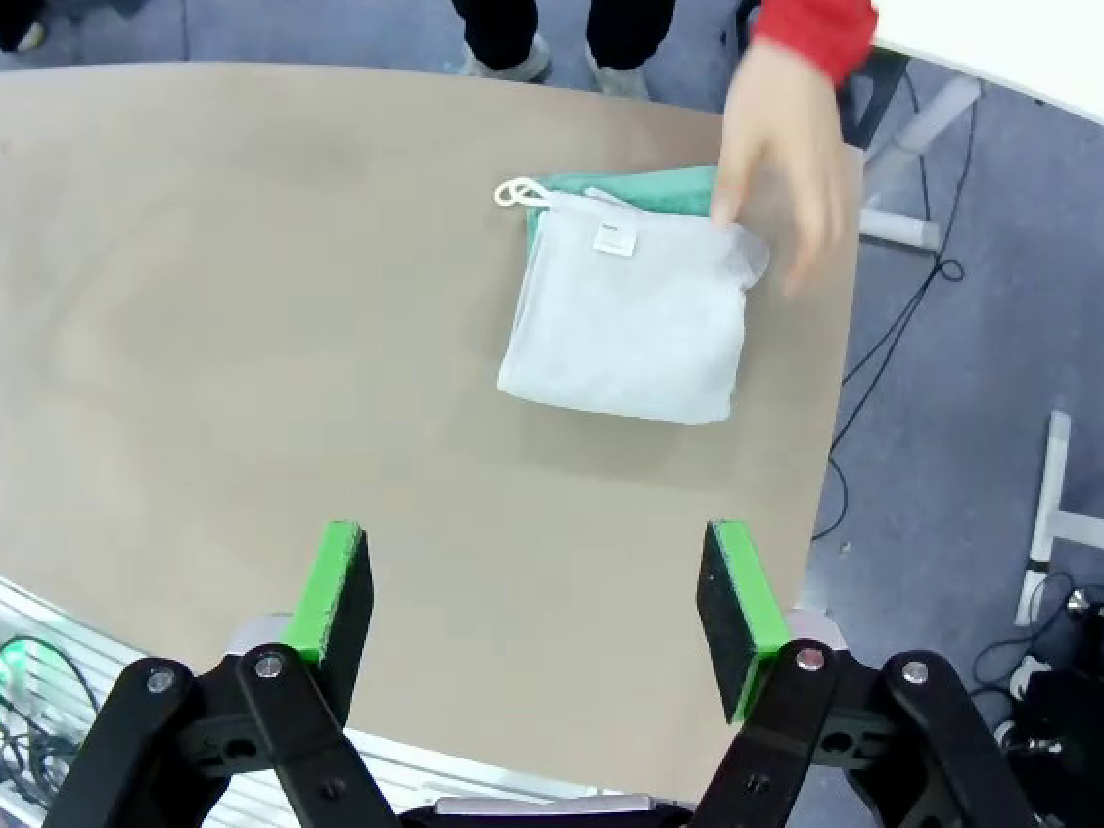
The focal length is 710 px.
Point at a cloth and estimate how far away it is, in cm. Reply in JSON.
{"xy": [627, 329], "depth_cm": 51.0}
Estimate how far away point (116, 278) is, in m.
0.643
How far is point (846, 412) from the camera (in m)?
1.398
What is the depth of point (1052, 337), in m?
1.335
